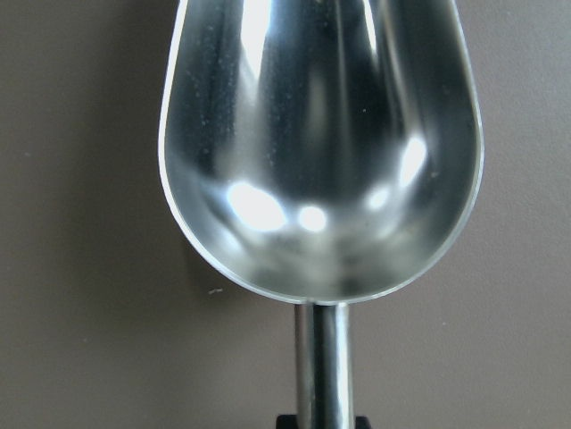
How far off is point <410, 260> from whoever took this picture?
5.1 inches
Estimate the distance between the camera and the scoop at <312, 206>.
5.4 inches
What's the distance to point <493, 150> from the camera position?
6.6 inches
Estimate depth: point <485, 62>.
6.4 inches
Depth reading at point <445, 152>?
5.5 inches
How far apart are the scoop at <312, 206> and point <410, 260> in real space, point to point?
1.4 inches
